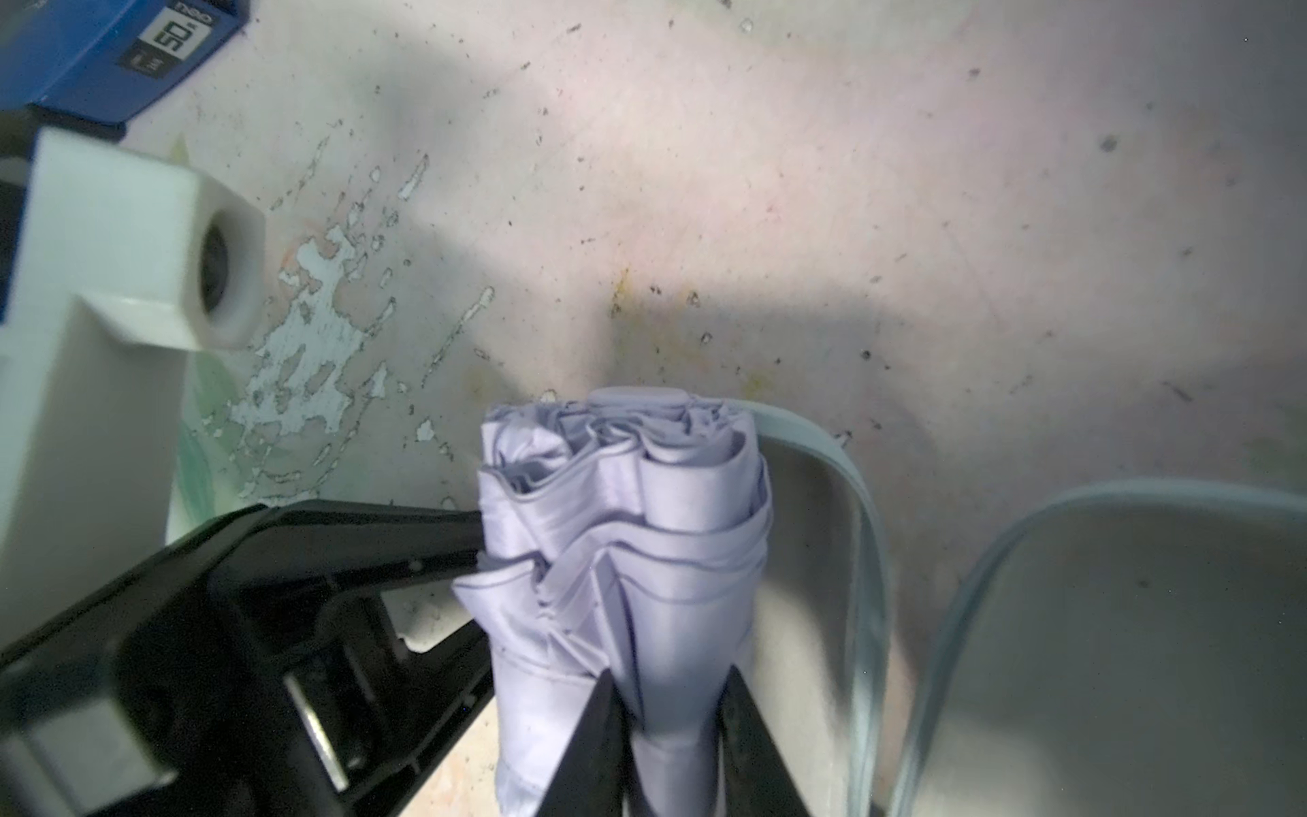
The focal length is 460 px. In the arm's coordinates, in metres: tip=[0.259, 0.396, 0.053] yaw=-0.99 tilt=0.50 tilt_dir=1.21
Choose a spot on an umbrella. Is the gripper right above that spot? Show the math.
Umbrella: at (638, 529)
Spot straight below the gripper: (662, 685)
Error right in the picture ~ 0.001 m
Error up in the picture ~ 0.036 m
Picture right, in the arm's axes = (cos(yaw), sin(yaw)) = (cos(-0.99), sin(-0.99)) = (0.549, -0.836)
Picture up, in the arm's axes = (-sin(yaw), cos(yaw)) = (0.836, 0.549)
Move = error right * picture right + error up * picture up = 0.001 * (0.549, -0.836) + 0.036 * (0.836, 0.549) = (0.031, 0.019) m
Goal = tip + move = (0.259, 0.396) + (0.031, 0.019) = (0.290, 0.415) m
Distance to move = sqrt(0.031**2 + 0.019**2) = 0.036 m
Lined up (within 0.02 m)? 0.036 >= 0.02, so no
